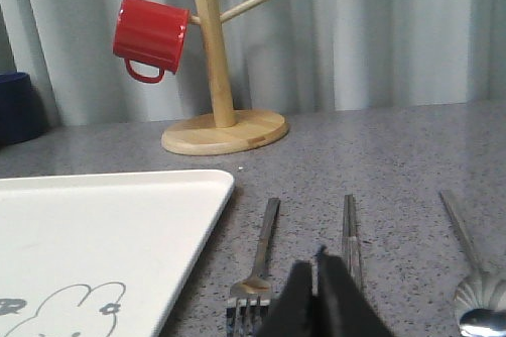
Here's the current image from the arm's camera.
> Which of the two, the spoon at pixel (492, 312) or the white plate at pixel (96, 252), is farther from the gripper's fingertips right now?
white plate
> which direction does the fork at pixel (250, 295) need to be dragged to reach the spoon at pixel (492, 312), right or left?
right
